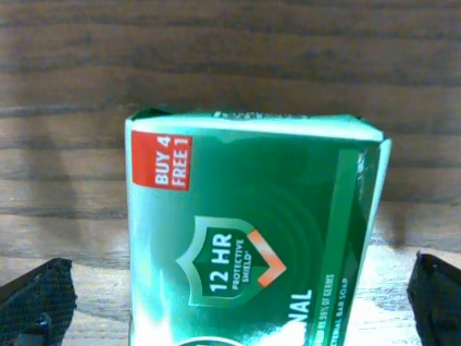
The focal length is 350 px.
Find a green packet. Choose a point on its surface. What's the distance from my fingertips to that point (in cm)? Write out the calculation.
Where the fingertips would meet: pixel (230, 275), depth ≈ 9.5 cm
Green packet: pixel (254, 184), depth ≈ 7.1 cm
Forward = object depth − fingertip depth = 7.1 − 9.5 = -2.4 cm
Right of the fingertips ≈ 0.5 cm
Down from the fingertips ≈ -2.7 cm
Total distance = √(forward² + right² + down²) = √((-2.4)² + 0.5² + (-2.7)²) = 3.6 cm
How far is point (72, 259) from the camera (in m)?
0.109
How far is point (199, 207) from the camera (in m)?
0.072
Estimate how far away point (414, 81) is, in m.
0.092
